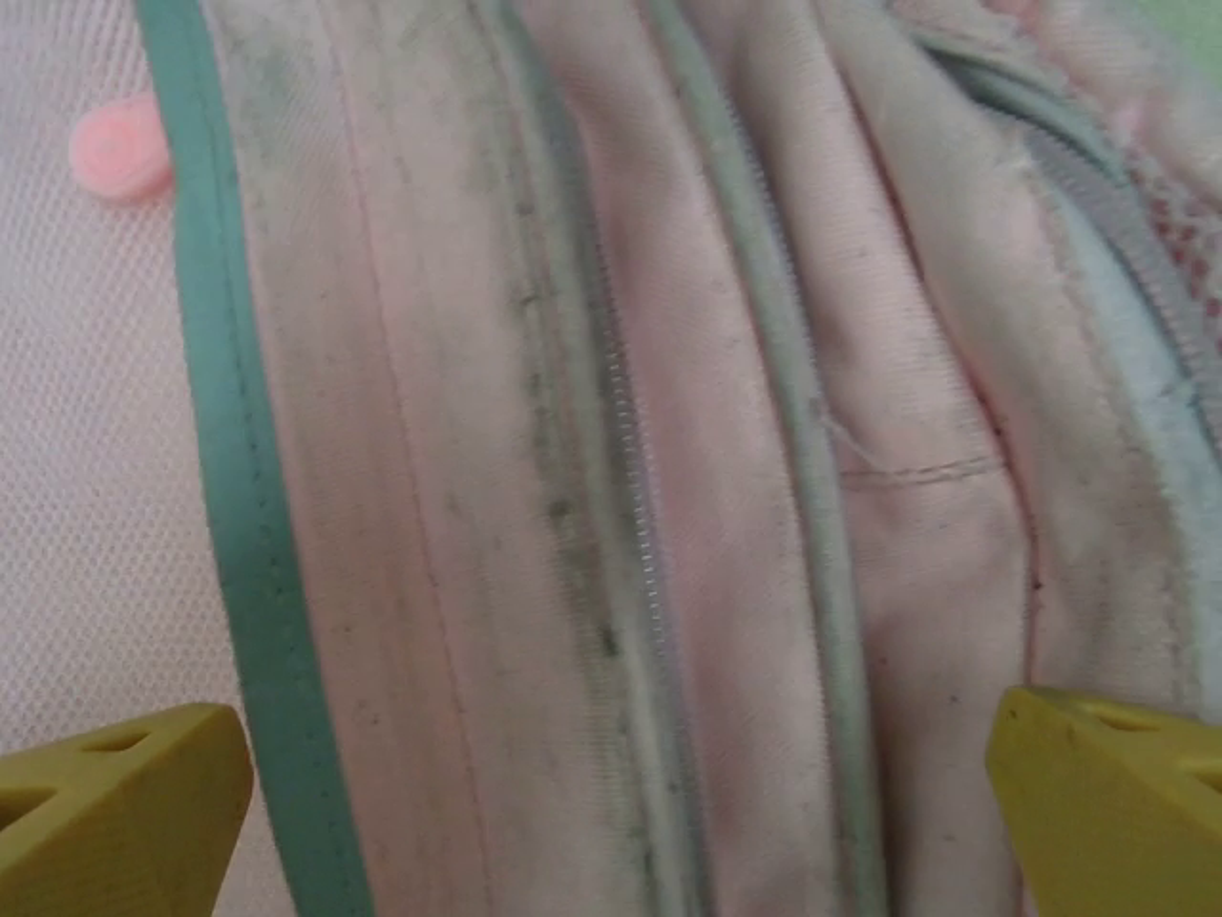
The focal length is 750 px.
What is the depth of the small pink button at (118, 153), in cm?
11.8
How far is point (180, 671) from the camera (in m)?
0.110
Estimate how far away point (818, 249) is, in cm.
10.2
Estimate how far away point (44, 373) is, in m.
0.113
